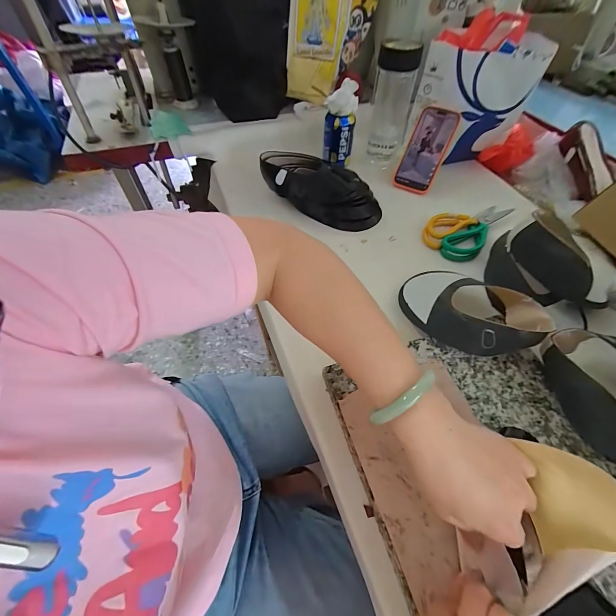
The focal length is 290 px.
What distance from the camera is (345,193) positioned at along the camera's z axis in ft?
1.814

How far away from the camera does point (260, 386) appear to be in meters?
0.507

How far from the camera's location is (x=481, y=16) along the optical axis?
61.0 cm

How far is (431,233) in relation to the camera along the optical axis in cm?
54.9

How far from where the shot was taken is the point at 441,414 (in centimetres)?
22.6

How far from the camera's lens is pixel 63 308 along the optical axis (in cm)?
15.7

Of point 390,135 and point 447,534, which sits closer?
point 447,534

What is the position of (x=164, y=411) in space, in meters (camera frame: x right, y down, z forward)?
(-0.126, 0.091, 0.256)

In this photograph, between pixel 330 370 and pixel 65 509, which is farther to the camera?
pixel 330 370

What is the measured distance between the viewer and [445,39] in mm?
593

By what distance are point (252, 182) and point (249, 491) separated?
25.06 inches

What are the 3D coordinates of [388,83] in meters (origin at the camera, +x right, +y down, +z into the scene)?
(0.159, -0.445, 0.580)

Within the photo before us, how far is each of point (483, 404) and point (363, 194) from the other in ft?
1.392

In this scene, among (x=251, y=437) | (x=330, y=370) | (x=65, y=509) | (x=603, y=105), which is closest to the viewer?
(x=65, y=509)

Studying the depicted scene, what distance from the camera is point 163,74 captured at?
2.317 ft

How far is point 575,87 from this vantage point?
887mm

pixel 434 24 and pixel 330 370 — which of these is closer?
pixel 330 370

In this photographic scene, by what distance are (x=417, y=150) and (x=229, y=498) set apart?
0.717 metres

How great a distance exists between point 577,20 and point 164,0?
1062mm

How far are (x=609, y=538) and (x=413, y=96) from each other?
75.6 cm

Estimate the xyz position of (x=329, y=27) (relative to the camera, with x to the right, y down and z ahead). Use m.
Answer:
(0.046, -0.600, 0.626)

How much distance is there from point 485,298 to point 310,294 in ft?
1.155

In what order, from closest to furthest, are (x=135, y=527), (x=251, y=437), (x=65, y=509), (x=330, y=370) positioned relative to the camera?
(x=65, y=509) → (x=135, y=527) → (x=330, y=370) → (x=251, y=437)
